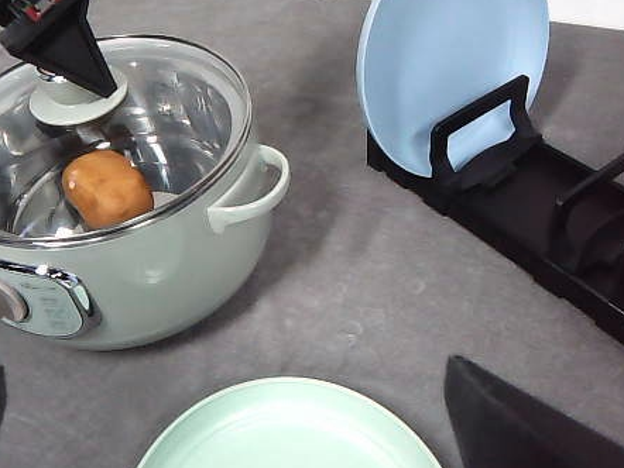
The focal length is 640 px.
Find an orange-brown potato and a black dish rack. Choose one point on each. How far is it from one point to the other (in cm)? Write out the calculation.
Orange-brown potato: pixel (108, 192), depth ~ 48.3 cm
Black dish rack: pixel (582, 231), depth ~ 49.2 cm
Difference across the image ~ 36.3 cm
Depth difference = 49.2 - 48.3 = 0.9 cm
Distance = sqrt(difference across the image**2 + depth difference**2) = sqrt(36.3**2 + 0.9**2) = 36.3 cm
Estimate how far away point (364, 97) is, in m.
0.490
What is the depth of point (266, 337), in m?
0.485
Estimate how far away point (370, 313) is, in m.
0.487
